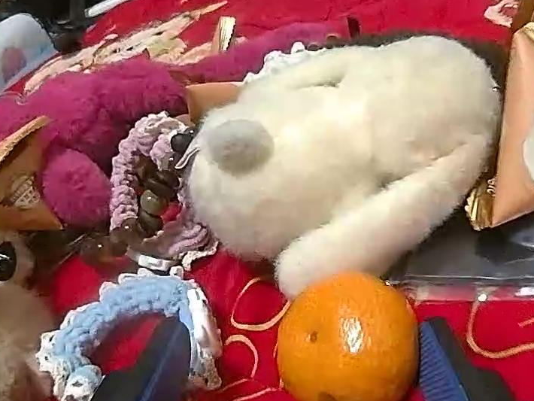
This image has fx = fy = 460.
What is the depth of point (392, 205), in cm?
13.1
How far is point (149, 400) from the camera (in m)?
0.08
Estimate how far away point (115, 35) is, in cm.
55.8
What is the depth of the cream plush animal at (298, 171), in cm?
14.3
